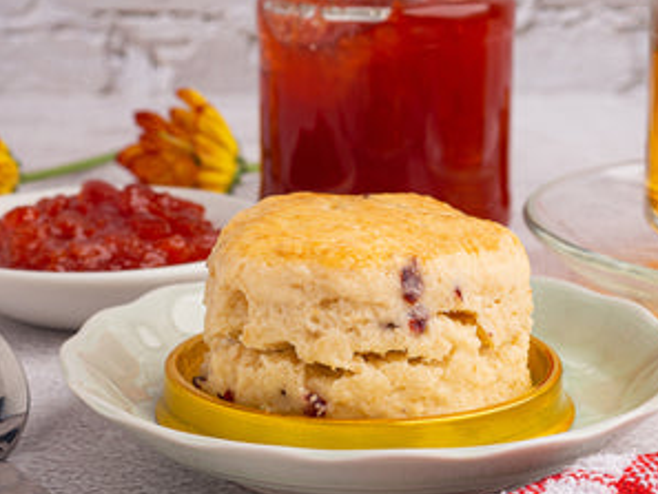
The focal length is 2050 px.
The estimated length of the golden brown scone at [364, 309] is 65 mm.
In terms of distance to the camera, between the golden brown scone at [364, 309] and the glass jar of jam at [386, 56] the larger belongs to the glass jar of jam.
